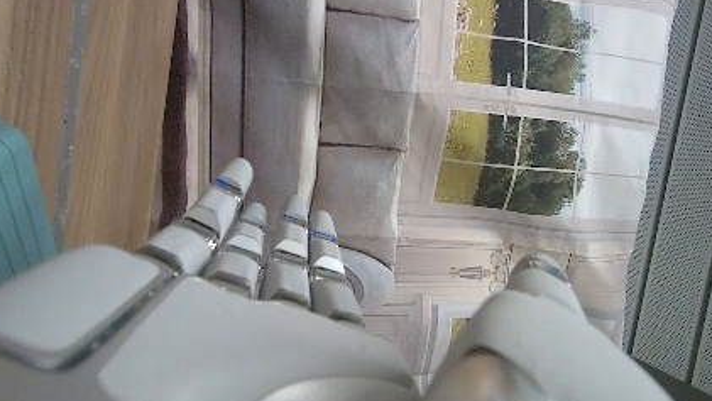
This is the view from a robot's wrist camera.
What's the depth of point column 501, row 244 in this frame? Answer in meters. 0.696m
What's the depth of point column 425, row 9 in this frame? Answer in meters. 0.601m
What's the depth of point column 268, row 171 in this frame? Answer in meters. 0.604m
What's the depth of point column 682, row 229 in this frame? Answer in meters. 1.233m
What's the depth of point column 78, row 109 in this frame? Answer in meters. 0.321m
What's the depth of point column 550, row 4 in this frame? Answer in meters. 0.652m
